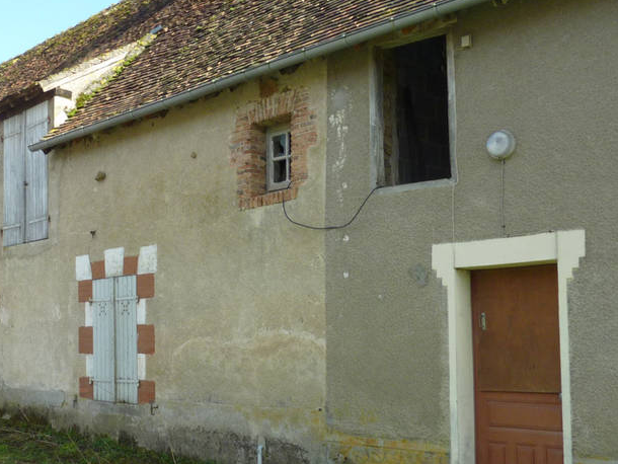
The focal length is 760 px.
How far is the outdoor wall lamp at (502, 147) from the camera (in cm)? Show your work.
Edge pixels: (502, 130), (502, 161)
True size ≈ 24.1 cm
Size in the image = 161 − 130 = 31 px
Distance = focal length × true size ÷ size in the image = 760 × 24.1 ÷ 31 = 590.8 cm
